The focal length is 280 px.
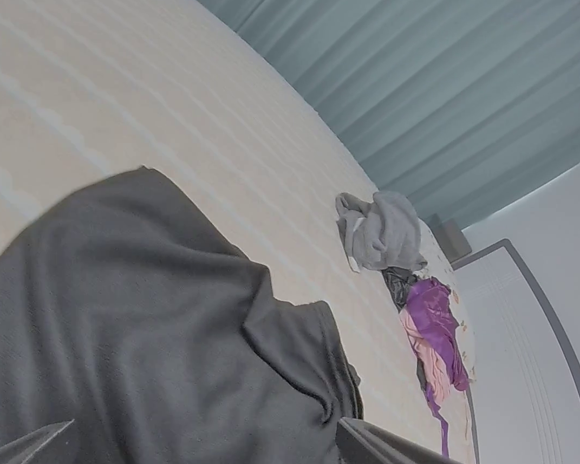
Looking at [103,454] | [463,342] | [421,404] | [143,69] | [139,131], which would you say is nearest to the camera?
[103,454]

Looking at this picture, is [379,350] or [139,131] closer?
[139,131]

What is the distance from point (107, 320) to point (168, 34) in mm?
591

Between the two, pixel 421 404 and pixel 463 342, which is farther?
pixel 463 342

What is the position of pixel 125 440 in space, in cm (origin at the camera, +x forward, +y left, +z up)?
(9.1, 7.2, -9.6)

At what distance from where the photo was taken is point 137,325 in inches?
5.13

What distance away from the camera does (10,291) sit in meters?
0.086

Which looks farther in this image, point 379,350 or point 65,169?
point 379,350

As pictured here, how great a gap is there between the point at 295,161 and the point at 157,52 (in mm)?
309

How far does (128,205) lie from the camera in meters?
0.155

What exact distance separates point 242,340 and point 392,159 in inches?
65.54

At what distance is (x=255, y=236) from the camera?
0.301 meters

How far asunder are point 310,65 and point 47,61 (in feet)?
4.817

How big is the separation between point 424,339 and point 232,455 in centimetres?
56.4

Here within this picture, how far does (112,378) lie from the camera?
10.3cm

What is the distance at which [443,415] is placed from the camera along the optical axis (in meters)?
0.574

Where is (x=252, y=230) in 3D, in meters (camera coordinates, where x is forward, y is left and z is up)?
(0.302, 0.039, 0.002)

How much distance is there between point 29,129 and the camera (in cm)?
15.1

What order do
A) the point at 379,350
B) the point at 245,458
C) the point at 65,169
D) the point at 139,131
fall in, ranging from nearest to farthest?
the point at 245,458
the point at 65,169
the point at 139,131
the point at 379,350

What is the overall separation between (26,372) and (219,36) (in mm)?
1019

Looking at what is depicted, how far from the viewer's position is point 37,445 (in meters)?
0.043

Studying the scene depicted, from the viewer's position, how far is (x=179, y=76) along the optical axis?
15.43 inches

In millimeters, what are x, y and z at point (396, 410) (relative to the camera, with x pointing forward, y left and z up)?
(372, -175, -253)
